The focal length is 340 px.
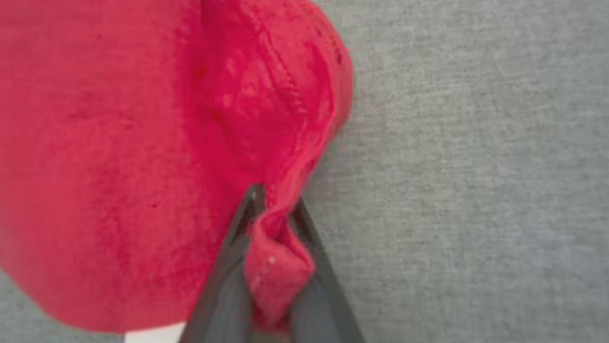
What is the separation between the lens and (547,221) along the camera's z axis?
0.09m

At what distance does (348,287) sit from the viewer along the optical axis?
0.302ft

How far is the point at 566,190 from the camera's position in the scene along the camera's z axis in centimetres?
9.3

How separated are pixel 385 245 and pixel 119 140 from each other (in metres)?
0.08

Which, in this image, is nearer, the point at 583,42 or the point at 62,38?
the point at 62,38

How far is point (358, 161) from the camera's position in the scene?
102mm

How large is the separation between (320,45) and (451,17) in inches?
1.97

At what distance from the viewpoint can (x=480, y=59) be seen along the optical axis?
0.355ft

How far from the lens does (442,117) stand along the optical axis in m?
0.10

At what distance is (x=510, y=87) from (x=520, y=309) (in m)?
0.06

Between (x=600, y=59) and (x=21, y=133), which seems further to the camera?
(x=600, y=59)

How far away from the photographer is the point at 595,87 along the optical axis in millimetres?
101

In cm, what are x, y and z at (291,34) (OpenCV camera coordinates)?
(-0.4, -3.8, 9.4)

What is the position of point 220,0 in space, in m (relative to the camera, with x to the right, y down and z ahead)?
(-0.026, -0.053, 0.102)

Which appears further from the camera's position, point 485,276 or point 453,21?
point 453,21

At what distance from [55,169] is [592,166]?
5.43 inches

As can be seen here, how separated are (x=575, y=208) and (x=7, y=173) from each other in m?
0.15

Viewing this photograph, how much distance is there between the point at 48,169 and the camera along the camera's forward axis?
0.08 metres

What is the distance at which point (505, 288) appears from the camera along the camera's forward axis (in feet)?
0.29

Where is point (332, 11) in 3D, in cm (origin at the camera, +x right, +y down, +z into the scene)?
(1.0, -5.7, 12.3)

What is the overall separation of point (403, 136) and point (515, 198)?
3.1 cm
